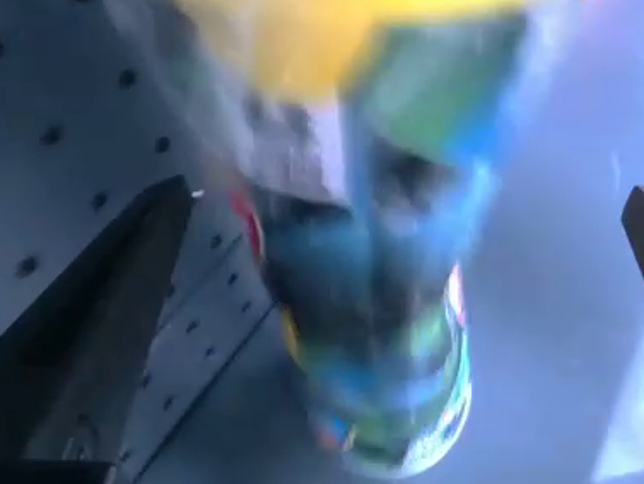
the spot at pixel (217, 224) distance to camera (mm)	197
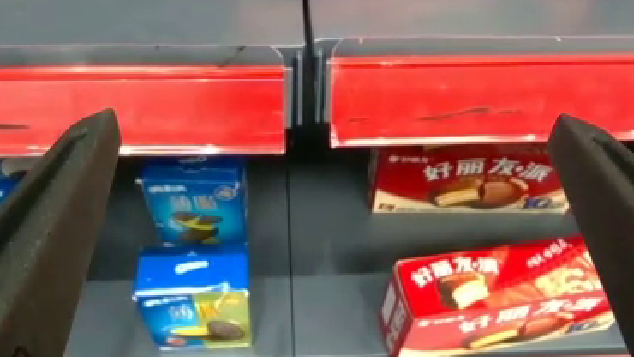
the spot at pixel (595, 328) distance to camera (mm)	580
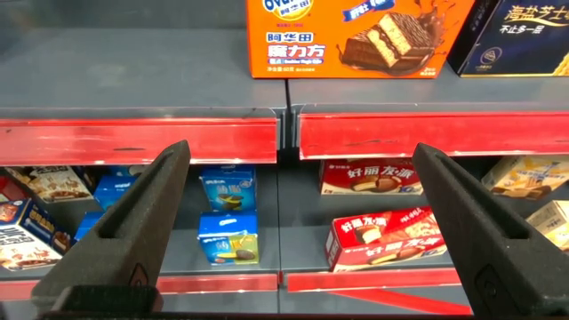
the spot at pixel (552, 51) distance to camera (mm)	256
